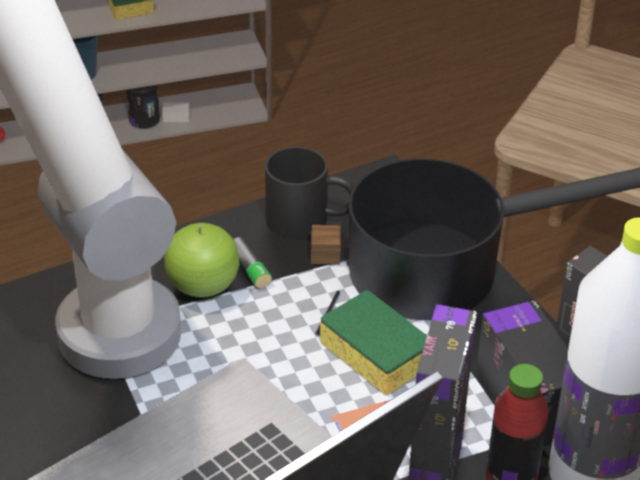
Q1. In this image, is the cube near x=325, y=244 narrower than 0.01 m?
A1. No

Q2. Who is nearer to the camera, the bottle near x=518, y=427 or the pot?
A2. bottle

